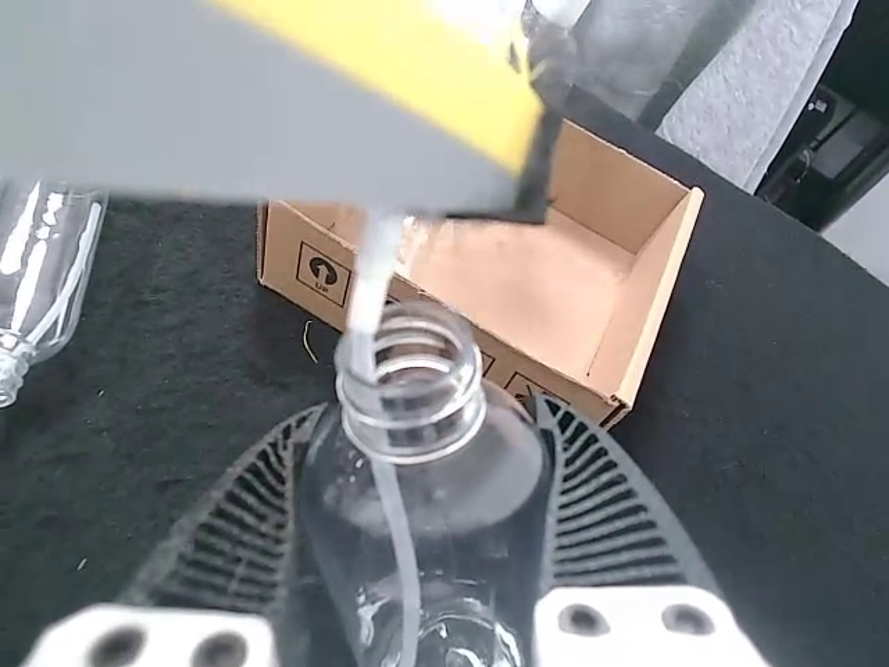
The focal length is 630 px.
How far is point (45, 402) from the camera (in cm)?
21.8
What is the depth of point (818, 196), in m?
1.60
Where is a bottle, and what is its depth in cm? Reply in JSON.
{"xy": [464, 450], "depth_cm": 9.4}
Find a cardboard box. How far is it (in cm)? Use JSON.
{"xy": [563, 299], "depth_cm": 31.6}
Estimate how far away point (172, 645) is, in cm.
7.2
